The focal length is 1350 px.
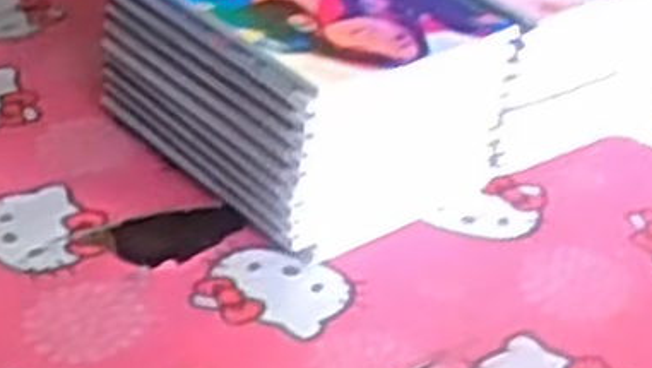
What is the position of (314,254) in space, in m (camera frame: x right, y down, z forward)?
(-0.007, 0.040, 0.769)

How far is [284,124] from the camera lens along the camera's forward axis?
721 mm

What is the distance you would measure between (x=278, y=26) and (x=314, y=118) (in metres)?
0.08

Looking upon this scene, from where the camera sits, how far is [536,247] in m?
0.82

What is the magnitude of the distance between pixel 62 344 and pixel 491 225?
0.918 ft

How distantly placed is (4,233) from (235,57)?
172 millimetres

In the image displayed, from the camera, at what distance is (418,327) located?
73.7cm

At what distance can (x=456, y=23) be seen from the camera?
0.79 metres

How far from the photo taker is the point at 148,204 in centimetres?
80.8

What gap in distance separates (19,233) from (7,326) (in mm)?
89

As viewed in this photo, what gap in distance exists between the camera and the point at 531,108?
0.85 meters

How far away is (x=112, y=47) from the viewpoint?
840 mm

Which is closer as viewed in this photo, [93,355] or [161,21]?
[93,355]

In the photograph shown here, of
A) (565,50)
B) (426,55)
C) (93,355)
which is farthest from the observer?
(565,50)

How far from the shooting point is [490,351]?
0.73 m

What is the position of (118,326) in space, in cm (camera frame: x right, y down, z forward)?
(-11.0, 7.5, 70.8)

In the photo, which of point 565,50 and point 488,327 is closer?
point 488,327

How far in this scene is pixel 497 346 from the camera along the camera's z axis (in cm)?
72.9

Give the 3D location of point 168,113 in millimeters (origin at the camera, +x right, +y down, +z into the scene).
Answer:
(-95, -43, 812)

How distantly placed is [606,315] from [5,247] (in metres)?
0.34

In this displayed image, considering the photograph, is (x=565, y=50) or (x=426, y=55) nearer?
(x=426, y=55)

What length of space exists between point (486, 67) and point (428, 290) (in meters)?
0.13

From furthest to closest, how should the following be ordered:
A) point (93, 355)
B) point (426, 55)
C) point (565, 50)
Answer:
point (565, 50), point (426, 55), point (93, 355)
